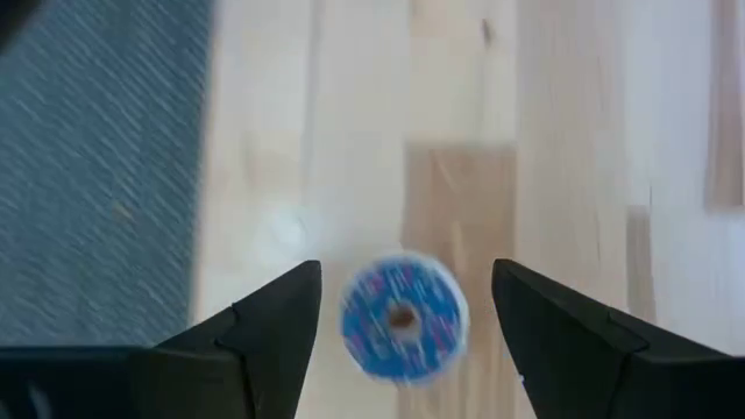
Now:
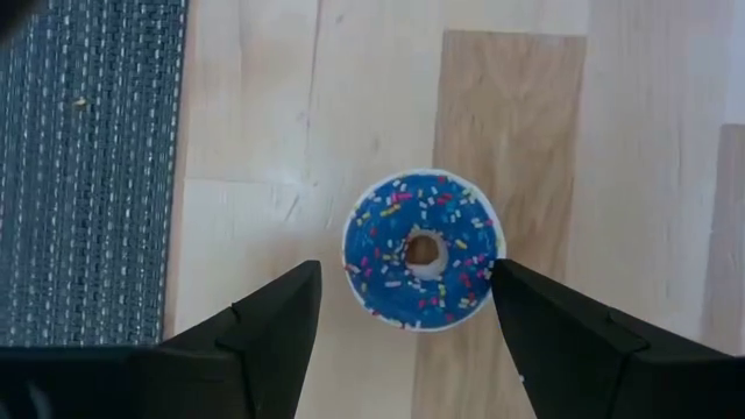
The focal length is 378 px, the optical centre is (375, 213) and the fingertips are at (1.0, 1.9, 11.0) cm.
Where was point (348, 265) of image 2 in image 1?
[342, 336]
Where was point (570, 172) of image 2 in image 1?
[513, 255]
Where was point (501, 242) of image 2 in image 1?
[464, 309]
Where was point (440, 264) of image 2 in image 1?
[416, 327]
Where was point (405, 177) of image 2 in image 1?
[381, 259]
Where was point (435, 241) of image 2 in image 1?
[410, 309]
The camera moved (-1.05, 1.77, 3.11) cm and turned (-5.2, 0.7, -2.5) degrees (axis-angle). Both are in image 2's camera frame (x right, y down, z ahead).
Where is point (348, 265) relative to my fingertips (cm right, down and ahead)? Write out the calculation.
Match in image 1: (342, 336)
Lens distortion: small
With the camera's turn undone = (342, 336) rotated by (5.2, -0.7, 2.5) degrees = (334, 298)
Disparity in y = 298 - 265 = 33 px
Pixels from centre = 298 - 213 = 85 px
Depth = (focal length * move down - pixels from centre * move ahead) / disparity = (378 * 1.77 - 85 * 3.11) / 33 = (669.06 - 264.35) / 33 = 404.71 / 33 = 12.3 cm
Right of the camera = (x - centre x) * depth / focal length = (348 - 375) * 12.3 / 378 = -0.9 cm
Down from the camera = (y - centre y) * depth / focal length = (265 - 213) * 12.3 / 378 = 1.7 cm
Offset = (right, down, depth) - fingertips = (-0.9, 1.7, 12.3) - (1.0, 1.9, 11.0) = (-1.9, -0.2, 1.3) cm
Would the fingertips close on that exact spot? maybe
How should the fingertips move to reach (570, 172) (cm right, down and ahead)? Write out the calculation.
Match in image 1: (513, 255)
Lens distortion: small
With the camera's turn undone = (513, 255) rotated by (5.2, -0.7, 2.5) degrees = (506, 226)
Disparity in x = 506 - 570 = -64 px
Pixels from centre = 506 - 375 = 131 px
Depth = (focal length * move right - pixels from centre * move ahead) / disparity = (378 * (-1.05) - 131 * 3.11) / (-64) = (-396.9 - 407.41) / (-64) = -804.31 / (-64) = 12.6 cm
Right of the camera = (x - centre x) * depth / focal length = (570 - 375) * 12.6 / 378 = 6.5 cm
Down from the camera = (y - centre y) * depth / focal length = (172 - 213) * 12.6 / 378 = -1.4 cm
Offset = (right, down, depth) - fingertips = (6.5, -1.4, 12.6) - (1.0, 1.9, 11.0) = (5.5, -3.3, 1.6) cm
Would the fingertips close on that exact spot? no
